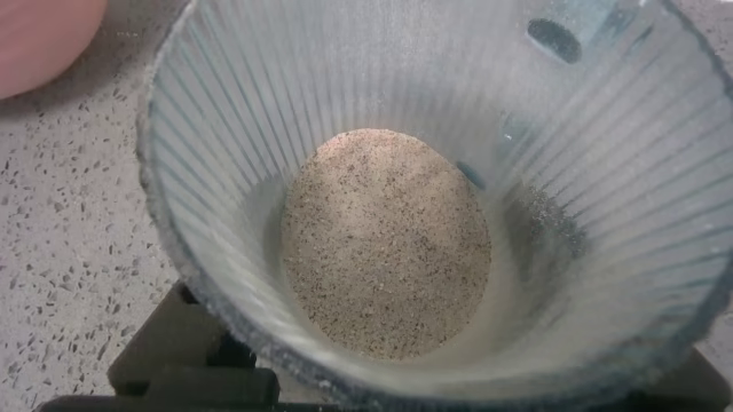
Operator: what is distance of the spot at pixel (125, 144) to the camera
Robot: roughly 17.1 cm
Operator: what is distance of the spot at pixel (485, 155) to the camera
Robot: roughly 15.2 cm
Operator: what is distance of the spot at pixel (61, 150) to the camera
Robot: roughly 16.9 cm
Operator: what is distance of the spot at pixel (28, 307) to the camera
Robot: roughly 14.1 cm
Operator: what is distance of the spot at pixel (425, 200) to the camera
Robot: roughly 16.1 cm
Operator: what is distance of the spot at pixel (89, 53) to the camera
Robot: roughly 19.2 cm
